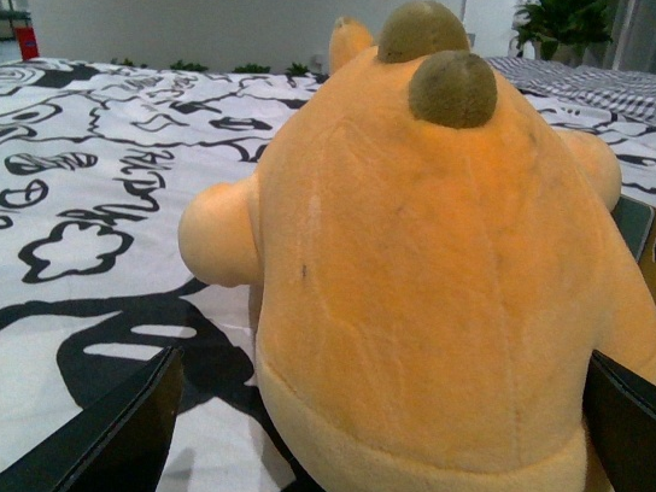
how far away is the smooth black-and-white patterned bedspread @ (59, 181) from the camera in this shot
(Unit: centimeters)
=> 41.3 centimetres
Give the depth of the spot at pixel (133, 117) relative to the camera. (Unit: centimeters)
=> 69.2 centimetres
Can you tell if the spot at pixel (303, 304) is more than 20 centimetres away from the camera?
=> no
